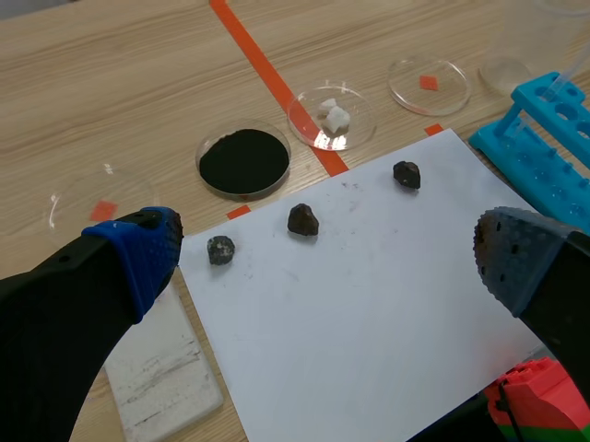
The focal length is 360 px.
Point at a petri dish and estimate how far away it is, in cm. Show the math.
Position in the image: (427, 85)
Opposite edges: (389, 86), (469, 86)
Size in pixels = 469 − 389 = 80 px
True size ≈ 9.2 cm
Depth = focal length × true size / size in pixels = 360 × 9.2 / 80 = 41.4 cm
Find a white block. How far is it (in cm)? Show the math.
Position in the image: (336, 120)
Opposite edges: (330, 131), (344, 111)
Size in pixels = √((344 − 330)² + (131 − 111)²) = 24 px
True size ≈ 2.6 cm
Depth = focal length × true size / size in pixels = 360 × 2.6 / 24 = 39.0 cm
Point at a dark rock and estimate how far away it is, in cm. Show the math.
Position in the image: (301, 223)
Opposite edges: (303, 203), (303, 235)
Size in pixels = 235 − 203 = 32 px
True size ≈ 2.6 cm
Depth = focal length × true size / size in pixels = 360 × 2.6 / 32 = 29.2 cm
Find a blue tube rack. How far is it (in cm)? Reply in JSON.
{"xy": [548, 180], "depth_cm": 32.9}
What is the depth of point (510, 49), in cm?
38.0
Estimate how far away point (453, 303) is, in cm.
28.7
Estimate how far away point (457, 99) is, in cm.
39.5
